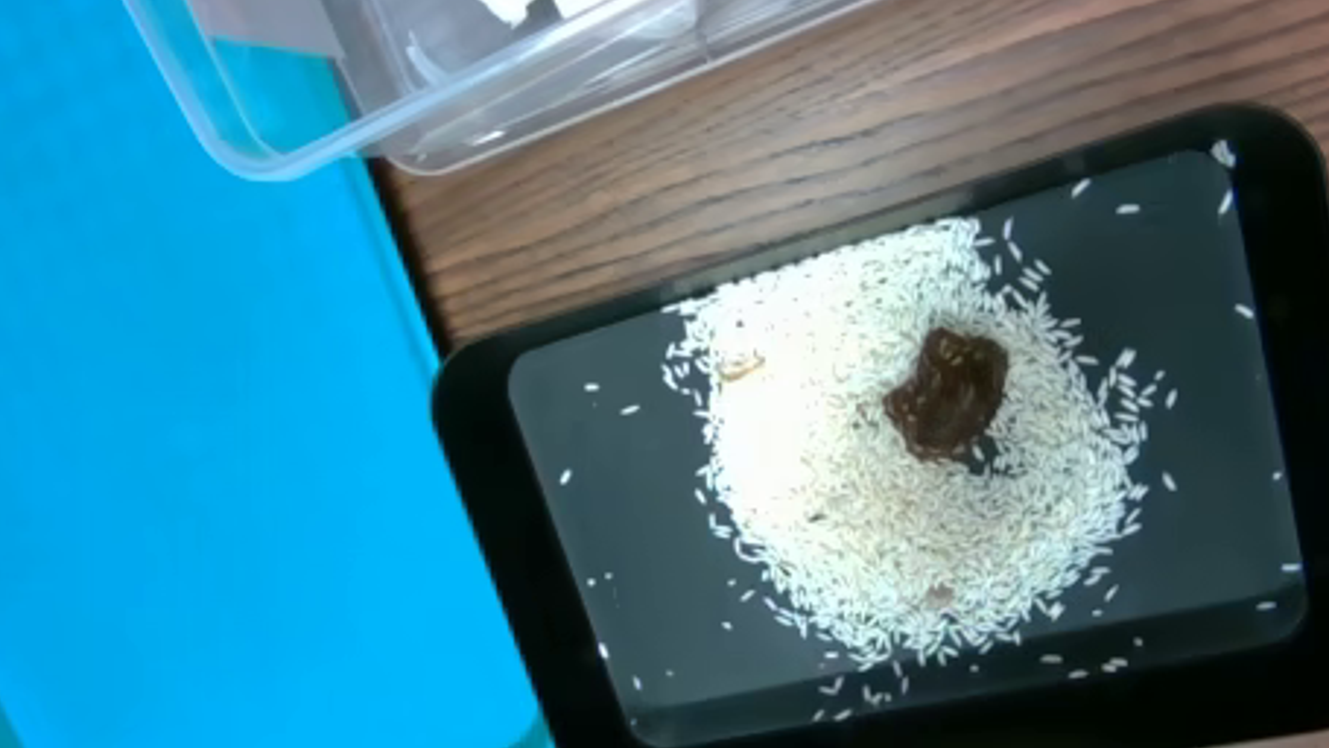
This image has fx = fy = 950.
**Which side of the rice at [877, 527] would you tap to send it toward the middle of the picture, left or right?**
right

**Say someone nudges the black tray at [1248, 615] straight toward the middle of the picture. Would it slide right or left?**
left

